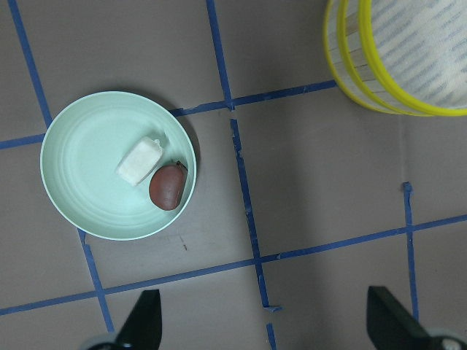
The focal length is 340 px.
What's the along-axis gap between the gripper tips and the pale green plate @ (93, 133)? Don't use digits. Thirty centimetres.
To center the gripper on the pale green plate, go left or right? Left.
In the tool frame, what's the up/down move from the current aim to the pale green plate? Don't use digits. Up by eight centimetres.
